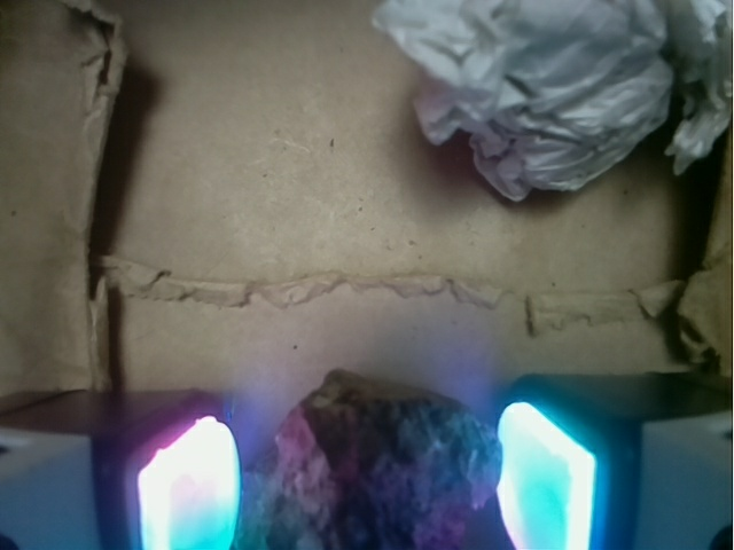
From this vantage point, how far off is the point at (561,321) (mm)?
64 millimetres

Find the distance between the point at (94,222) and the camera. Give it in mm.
65 millimetres

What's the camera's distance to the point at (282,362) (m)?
0.064 metres

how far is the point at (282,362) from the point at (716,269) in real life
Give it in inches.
2.8 inches

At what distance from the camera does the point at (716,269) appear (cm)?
5.4 centimetres

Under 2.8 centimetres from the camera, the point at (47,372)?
No

